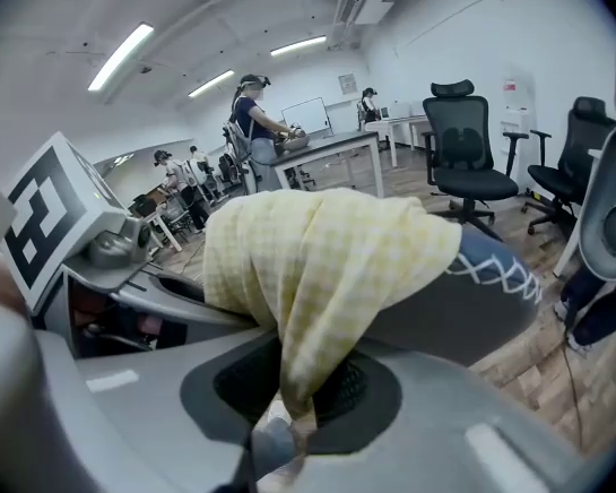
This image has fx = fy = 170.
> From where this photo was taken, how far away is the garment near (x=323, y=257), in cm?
around 8.3 centimeters
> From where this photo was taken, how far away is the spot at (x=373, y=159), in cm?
around 110.1 centimeters
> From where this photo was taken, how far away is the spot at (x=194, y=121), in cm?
around 366.6 centimeters
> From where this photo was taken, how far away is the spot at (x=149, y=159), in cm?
around 387.3 centimeters
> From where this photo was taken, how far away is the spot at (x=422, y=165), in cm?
around 222.5 centimeters
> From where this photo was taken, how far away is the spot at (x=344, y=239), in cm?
around 8.3 centimeters
